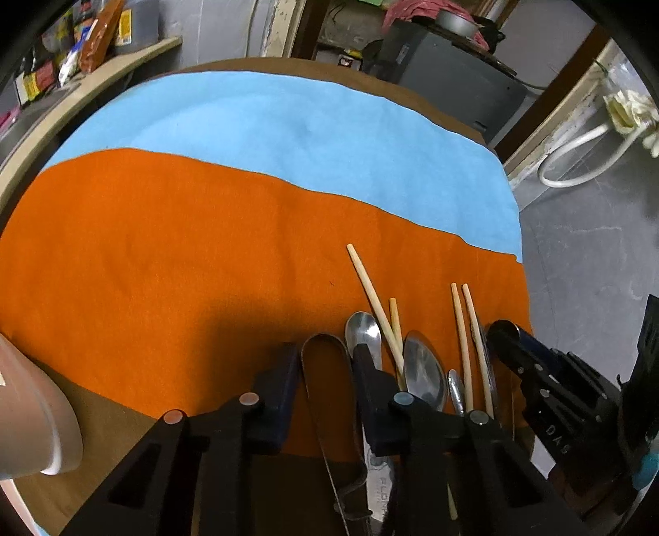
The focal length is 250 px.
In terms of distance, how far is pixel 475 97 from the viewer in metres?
0.62

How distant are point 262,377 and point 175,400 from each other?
0.161ft

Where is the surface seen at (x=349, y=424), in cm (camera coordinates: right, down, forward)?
(1.2, 6.8, 11.3)

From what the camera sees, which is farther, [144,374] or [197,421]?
[144,374]

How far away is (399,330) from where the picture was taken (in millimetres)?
138

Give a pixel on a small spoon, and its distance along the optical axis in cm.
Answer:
(363, 328), 13.1 cm

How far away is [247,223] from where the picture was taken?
135 millimetres

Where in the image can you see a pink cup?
(37, 421)

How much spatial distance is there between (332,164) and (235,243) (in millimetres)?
92

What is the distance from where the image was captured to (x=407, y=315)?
0.14 meters

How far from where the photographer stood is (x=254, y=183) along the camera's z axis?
0.478 feet

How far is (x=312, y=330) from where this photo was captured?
0.13m

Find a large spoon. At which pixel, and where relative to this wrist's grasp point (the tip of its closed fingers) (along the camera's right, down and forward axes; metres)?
(424, 367), offset (0.057, 0.011, 0.002)

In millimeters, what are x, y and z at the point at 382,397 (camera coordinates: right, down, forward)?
(20, 39, 84)

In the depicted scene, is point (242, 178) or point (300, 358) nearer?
point (300, 358)

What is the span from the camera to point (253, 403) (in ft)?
0.25

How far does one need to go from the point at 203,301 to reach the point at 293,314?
4.6cm

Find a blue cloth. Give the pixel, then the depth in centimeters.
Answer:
(288, 136), 16.5 centimeters

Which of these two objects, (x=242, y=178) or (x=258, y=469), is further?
(x=242, y=178)

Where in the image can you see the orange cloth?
(165, 256)

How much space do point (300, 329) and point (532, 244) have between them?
0.81 meters

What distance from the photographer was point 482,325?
16.0 cm
